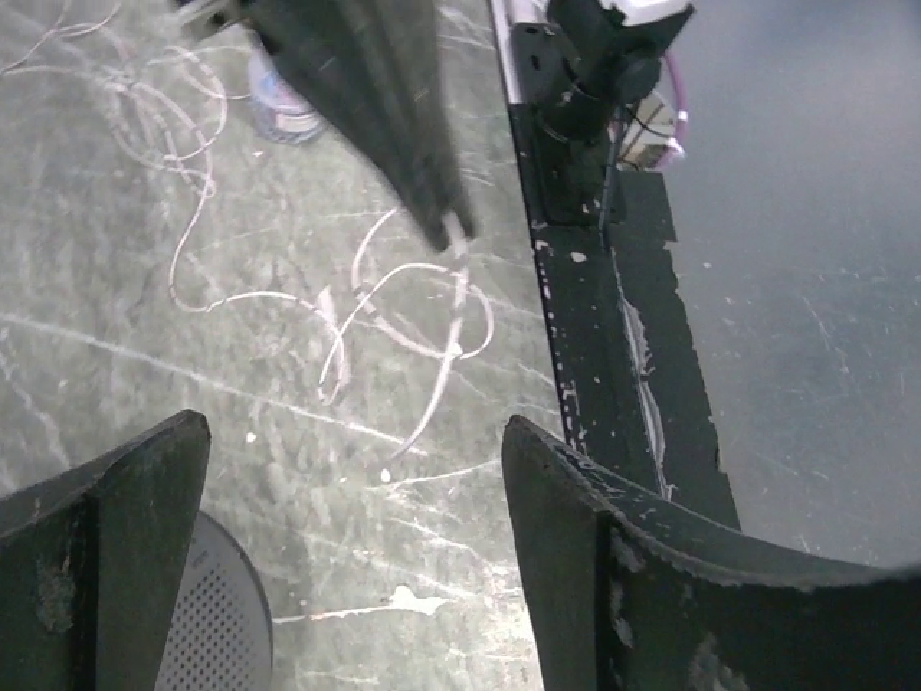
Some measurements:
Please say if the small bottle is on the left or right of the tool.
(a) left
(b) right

a

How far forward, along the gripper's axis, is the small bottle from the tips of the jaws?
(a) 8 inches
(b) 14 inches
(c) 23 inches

b

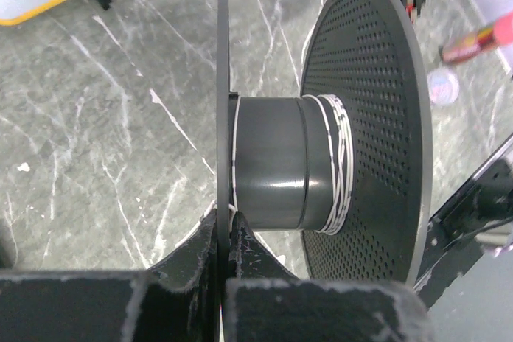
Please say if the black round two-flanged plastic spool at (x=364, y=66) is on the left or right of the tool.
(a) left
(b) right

b

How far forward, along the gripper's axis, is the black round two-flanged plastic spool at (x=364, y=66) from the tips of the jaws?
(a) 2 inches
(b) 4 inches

a

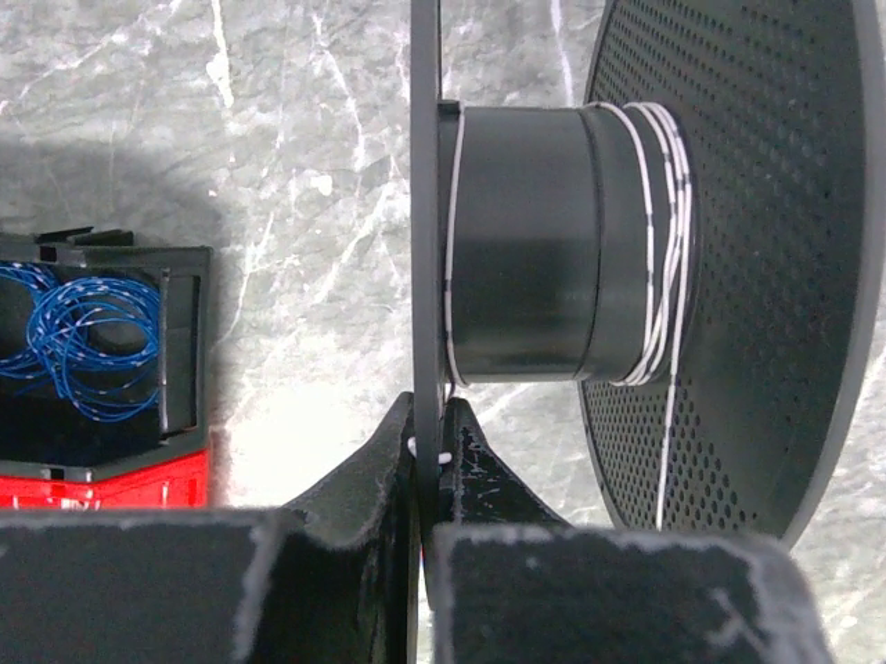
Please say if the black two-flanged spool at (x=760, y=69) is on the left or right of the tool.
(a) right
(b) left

a

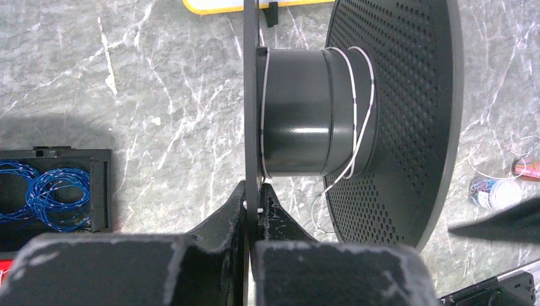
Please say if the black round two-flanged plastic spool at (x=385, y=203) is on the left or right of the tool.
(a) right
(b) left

a

